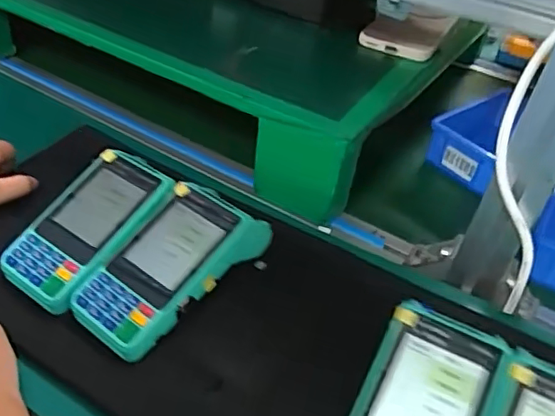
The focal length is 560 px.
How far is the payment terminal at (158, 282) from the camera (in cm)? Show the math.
Edges: (232, 205), (102, 343)
Actual size ~ 15.6 cm
Apparent size = sqrt((232 - 102)**2 + (343 - 205)**2) = 190 px
Depth = focal length * actual size / apparent size = 560 * 15.6 / 190 = 46.0 cm
